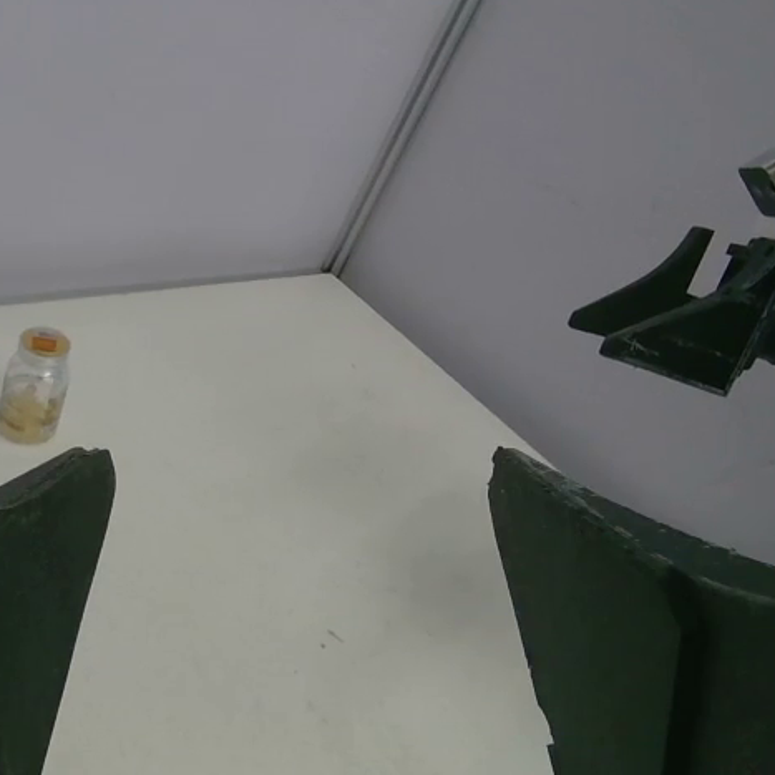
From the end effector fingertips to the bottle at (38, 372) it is 0.424 m.
